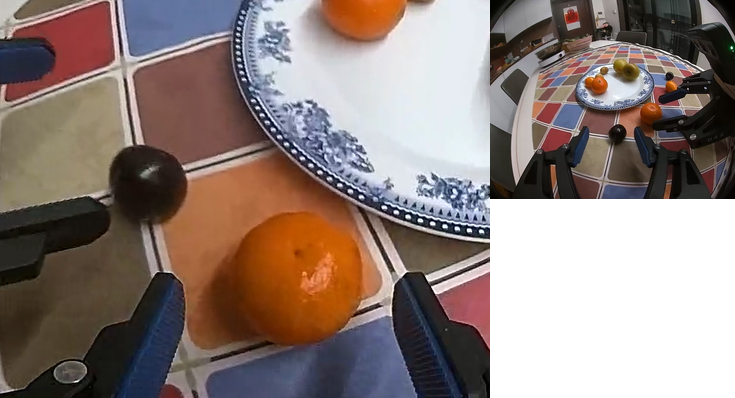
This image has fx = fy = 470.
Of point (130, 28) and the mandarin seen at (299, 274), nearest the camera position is the mandarin seen at (299, 274).
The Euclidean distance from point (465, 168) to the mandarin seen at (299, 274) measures 85 millimeters.
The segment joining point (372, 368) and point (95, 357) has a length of 88 millimeters.
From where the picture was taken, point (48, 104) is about 219 millimeters away.
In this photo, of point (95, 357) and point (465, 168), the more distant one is point (465, 168).
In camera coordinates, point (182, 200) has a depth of 172 millimeters.
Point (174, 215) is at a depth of 177 millimeters.
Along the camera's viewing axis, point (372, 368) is 138 millimeters out.
